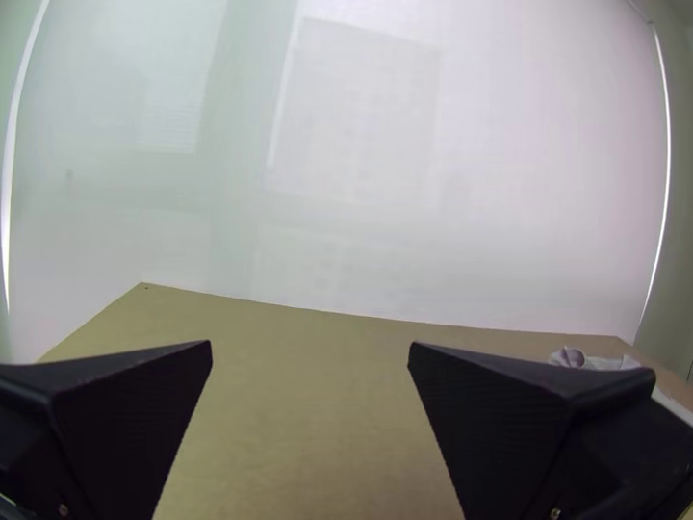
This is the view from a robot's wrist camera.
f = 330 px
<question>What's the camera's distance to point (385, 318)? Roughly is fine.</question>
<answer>61 centimetres</answer>
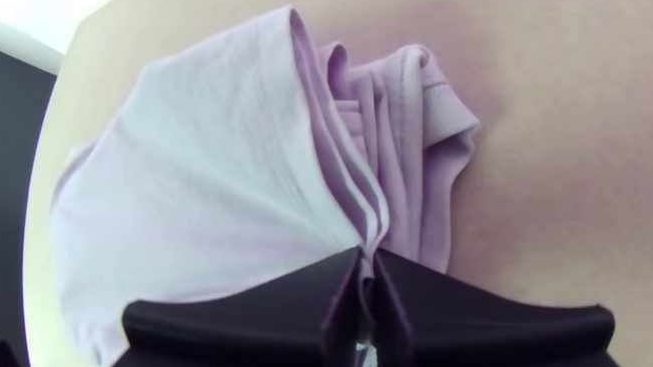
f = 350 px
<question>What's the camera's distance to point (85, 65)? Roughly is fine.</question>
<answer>38 centimetres</answer>
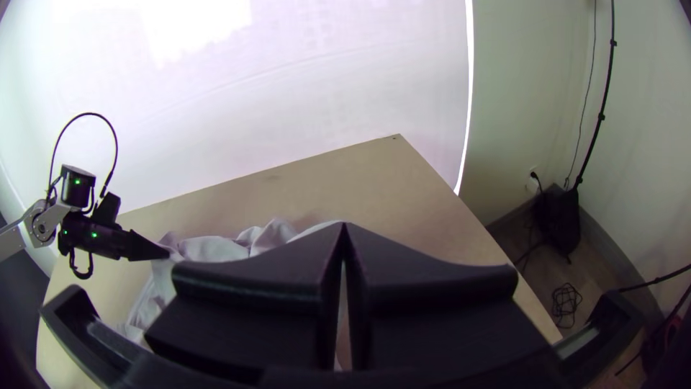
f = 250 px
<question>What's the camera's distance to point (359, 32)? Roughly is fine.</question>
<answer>48 centimetres</answer>
